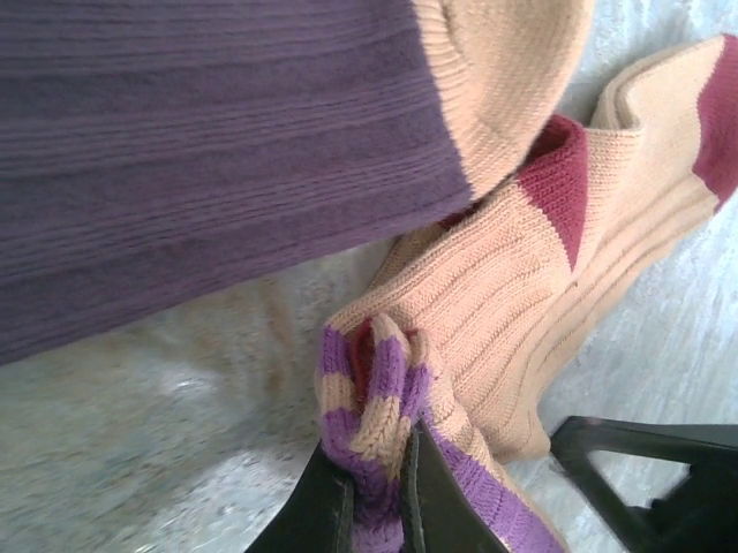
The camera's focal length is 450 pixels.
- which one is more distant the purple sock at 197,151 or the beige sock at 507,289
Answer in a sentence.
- In this photo, of the purple sock at 197,151 and the beige sock at 507,289, the more distant one is the beige sock.
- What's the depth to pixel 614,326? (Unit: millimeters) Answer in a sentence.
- Along the camera's viewing axis, pixel 614,326 is 199 mm out.
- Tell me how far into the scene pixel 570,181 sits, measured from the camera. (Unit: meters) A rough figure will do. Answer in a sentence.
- Pixel 570,181 has a depth from the camera of 0.12 m.
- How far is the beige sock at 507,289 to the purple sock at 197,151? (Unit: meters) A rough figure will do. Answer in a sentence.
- Going straight from the beige sock at 507,289 to the purple sock at 197,151 covers 0.08 m.
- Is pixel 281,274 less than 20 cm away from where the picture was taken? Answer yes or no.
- Yes
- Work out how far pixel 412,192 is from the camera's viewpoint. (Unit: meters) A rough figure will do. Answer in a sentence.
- Pixel 412,192 is at a depth of 0.09 m.
